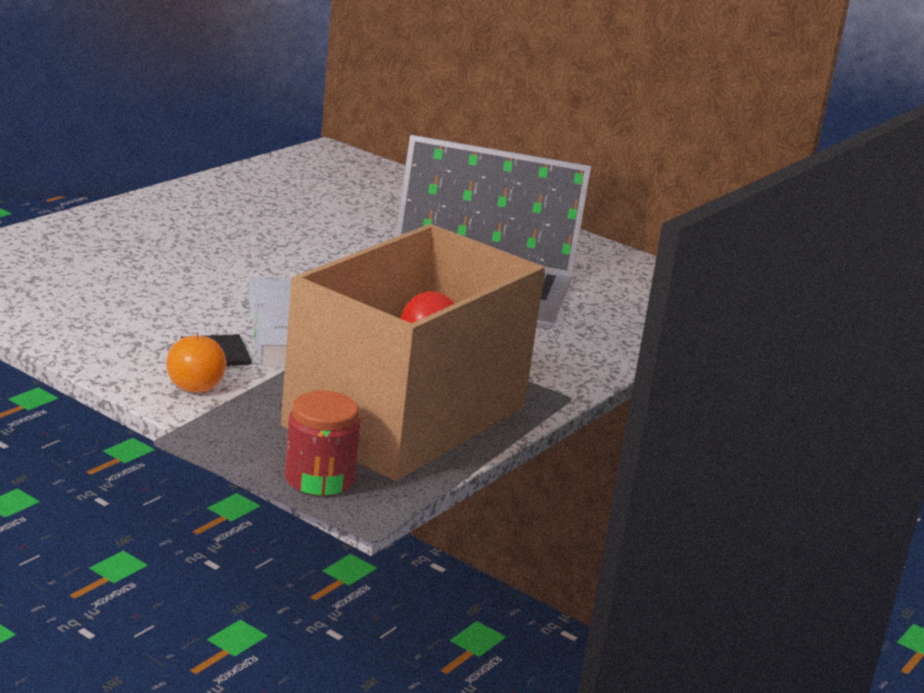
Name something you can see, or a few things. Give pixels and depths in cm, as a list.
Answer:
- jar (322, 443): 193.1 cm

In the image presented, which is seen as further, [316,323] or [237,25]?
[237,25]

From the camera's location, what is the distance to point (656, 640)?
6.070 feet

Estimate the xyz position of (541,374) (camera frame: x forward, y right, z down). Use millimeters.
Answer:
(2356, 120, 43)

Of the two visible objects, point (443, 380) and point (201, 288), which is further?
point (201, 288)

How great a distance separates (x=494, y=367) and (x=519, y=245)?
1.939 ft

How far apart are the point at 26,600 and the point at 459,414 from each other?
1349 millimetres

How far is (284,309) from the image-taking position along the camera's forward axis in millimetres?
2374

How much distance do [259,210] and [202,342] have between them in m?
0.715

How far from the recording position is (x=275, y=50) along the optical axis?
4989 millimetres

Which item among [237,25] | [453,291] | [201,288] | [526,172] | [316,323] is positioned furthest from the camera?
[237,25]

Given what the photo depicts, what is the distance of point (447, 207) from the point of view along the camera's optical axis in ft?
8.853

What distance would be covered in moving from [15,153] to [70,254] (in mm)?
2489

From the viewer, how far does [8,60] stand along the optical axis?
4754 millimetres

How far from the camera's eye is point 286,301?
7.879 feet

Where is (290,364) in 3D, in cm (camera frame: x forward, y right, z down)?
(207.9, -22.8, 2.5)

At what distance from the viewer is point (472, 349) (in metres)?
2.071

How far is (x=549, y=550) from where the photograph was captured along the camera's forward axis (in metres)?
3.209
